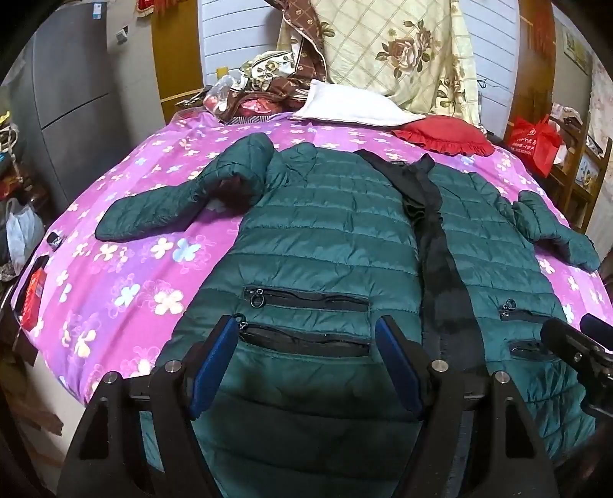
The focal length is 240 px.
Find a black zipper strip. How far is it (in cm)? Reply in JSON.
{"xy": [260, 296], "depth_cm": 20.9}
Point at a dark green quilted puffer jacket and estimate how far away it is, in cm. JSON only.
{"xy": [309, 419], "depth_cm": 12.9}
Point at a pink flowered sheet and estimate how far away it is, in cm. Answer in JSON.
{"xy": [113, 301], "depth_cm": 22.7}
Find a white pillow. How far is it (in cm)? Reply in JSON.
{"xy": [328, 102], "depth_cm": 67.7}
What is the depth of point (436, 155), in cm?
54.4
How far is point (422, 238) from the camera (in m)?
0.259
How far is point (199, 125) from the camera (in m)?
0.781
